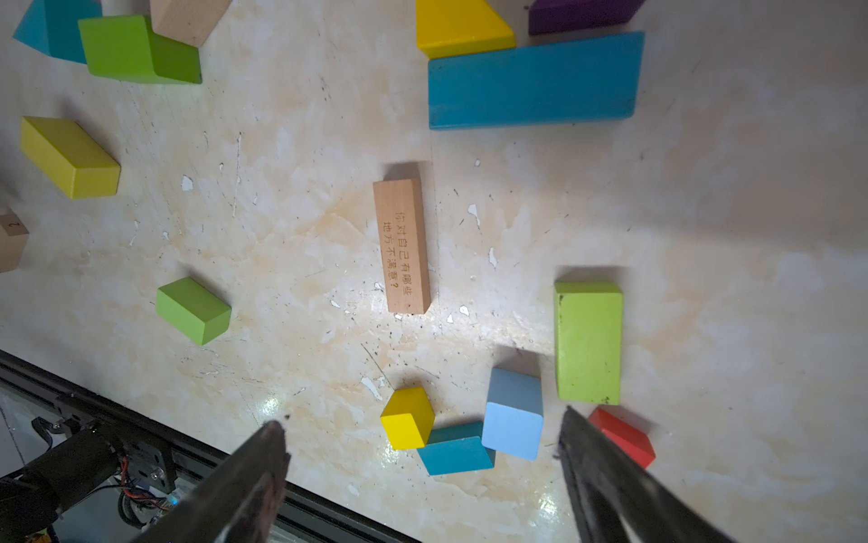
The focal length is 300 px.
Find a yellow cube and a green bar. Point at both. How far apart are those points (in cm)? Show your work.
Yellow cube: at (408, 413), depth ≈ 19.5 cm
Green bar: at (589, 304), depth ≈ 15.3 cm
Offset across the image ≈ 11.7 cm
Depth offset = 19.5 - 15.3 = 4.2 cm
Distance = sqrt(offset across the image^2 + depth offset^2) = sqrt(11.7^2 + 4.2^2) = 12.4 cm
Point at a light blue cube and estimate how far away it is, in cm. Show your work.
Position in the image: (513, 408)
Edges: (486, 409), (543, 419)
Size in the image = sqrt((543 - 486)^2 + (419 - 409)^2) = 58 px
Physical size ≈ 3.0 cm
Distance = focal length * physical size / size in the image = 300 * 3.0 / 58 = 15.5 cm
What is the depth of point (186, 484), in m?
0.360
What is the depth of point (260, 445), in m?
0.084
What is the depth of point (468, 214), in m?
0.176
